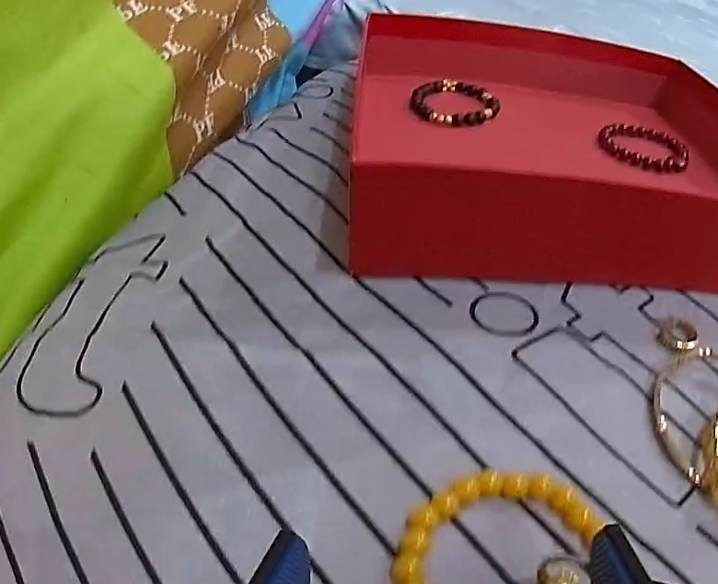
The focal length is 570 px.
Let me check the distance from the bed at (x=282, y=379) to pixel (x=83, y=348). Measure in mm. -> 76 mm
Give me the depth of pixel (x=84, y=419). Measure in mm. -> 163 mm
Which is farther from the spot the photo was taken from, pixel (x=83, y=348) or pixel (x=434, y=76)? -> pixel (x=434, y=76)
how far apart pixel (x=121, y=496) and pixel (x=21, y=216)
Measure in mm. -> 132 mm
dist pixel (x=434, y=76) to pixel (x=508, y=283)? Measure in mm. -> 232 mm
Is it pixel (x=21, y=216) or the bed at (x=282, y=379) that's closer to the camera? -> the bed at (x=282, y=379)
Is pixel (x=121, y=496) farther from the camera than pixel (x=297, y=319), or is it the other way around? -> pixel (x=297, y=319)
